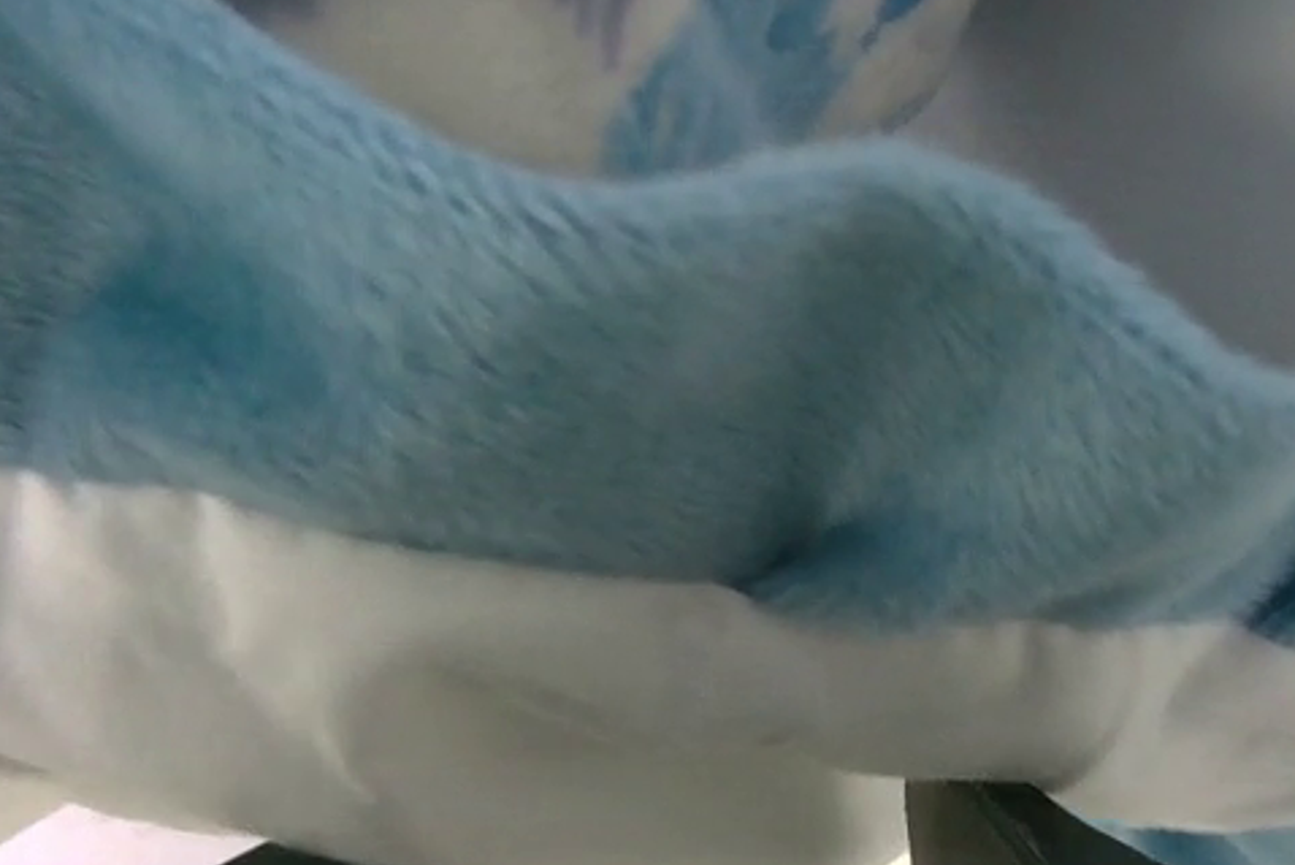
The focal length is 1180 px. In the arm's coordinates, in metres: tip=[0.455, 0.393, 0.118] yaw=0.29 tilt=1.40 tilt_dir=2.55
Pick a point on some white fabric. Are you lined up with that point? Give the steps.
White fabric: at (155, 654)
Where the gripper would land if lowered vertically: (701, 744)
Gap right in the image ≈ 0.056 m, ignoring height (the point only appears left of the landing spot because of the viewpoint)
Gap up in the image ≈ 0.015 m
Image right, in the arm's axes = (cos(yaw), sin(yaw)) = (cos(0.29), sin(0.29)) = (0.958, 0.286)
Image up, in the arm's axes = (-sin(yaw), cos(yaw)) = (-0.286, 0.958)
Move = gap right * image right + gap up * image up = 0.056 * (0.958, 0.286) + 0.015 * (-0.286, 0.958) = (0.049, 0.030) m
Goal = tip + move = (0.455, 0.393) + (0.049, 0.030) = (0.504, 0.423) m
Distance to move = sqrt(0.049^2 + 0.030^2) = 0.057 m
Lined up (within 0.02 m)? 0.057 >= 0.02, so no
